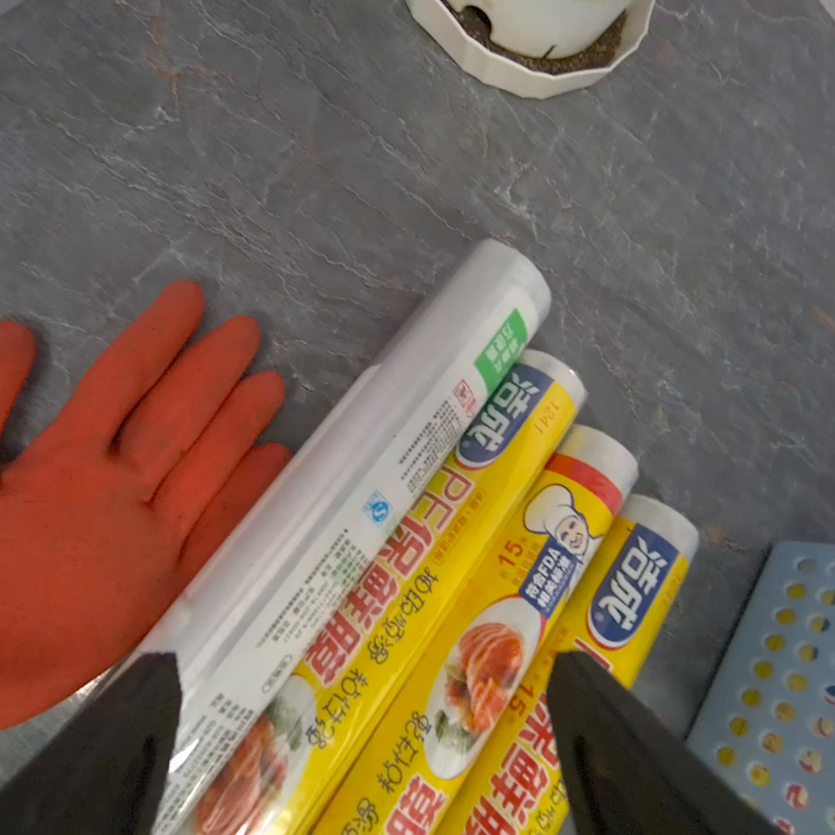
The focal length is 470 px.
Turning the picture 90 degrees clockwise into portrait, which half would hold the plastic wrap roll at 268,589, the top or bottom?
top
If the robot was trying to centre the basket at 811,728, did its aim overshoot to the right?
no
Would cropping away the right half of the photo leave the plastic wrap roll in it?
yes
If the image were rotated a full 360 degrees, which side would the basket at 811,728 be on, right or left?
right
